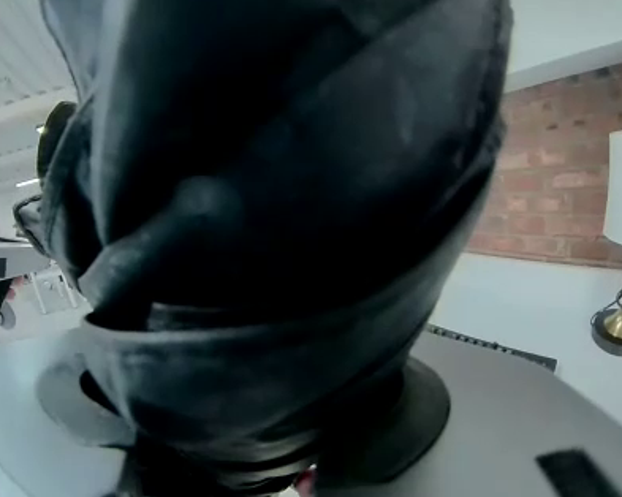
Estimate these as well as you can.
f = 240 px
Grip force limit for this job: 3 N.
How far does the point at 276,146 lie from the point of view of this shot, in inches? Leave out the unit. 2.9
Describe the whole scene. A dark, folded fabric item fills most of the view, close to the camera and above a pale surface. Behind it is a room with white walls, a section of brick on the right, and a brass-coloured object near the right edge. Some blurry items can be seen at the left.
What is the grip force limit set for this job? 3 N
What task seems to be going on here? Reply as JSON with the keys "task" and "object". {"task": "handling or approaching an item", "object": "dark folded fabric item"}
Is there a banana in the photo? No, there is no banana in view.
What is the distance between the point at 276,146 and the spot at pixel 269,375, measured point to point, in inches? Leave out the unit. 3.3
